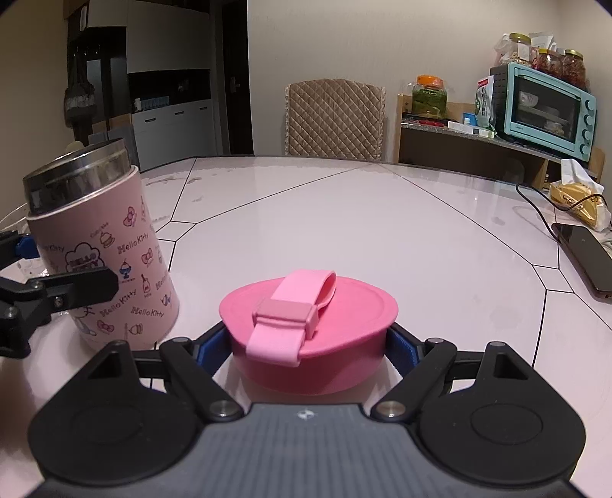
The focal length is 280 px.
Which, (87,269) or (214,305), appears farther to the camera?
(214,305)

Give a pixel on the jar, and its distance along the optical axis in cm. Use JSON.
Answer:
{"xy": [144, 255], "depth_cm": 15.2}

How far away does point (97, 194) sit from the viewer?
11.4cm

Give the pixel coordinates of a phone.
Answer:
[585,256]

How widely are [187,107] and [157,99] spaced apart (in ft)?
1.11

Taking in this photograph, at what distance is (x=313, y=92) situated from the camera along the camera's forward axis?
1059 mm

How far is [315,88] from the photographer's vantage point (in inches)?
41.38

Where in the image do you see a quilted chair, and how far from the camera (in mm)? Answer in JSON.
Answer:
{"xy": [334, 118], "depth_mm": 1090}

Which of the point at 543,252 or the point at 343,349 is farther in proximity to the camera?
the point at 543,252

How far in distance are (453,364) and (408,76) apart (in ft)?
4.32

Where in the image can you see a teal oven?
(543,111)

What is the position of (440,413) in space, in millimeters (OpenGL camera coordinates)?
(28, -33, -49)

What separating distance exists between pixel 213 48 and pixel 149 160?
154.3 centimetres

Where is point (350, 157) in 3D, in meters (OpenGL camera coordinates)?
(0.189, 0.420, -1.145)

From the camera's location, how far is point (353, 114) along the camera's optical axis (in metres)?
1.06

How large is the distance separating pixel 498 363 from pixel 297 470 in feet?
0.24

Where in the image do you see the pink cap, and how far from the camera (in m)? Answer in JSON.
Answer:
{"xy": [306, 329], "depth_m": 0.103}

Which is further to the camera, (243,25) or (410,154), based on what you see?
(243,25)

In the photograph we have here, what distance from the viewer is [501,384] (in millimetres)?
55

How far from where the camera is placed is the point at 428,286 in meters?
0.22

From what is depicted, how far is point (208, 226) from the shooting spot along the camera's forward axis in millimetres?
318

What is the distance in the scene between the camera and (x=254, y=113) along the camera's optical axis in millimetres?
1324
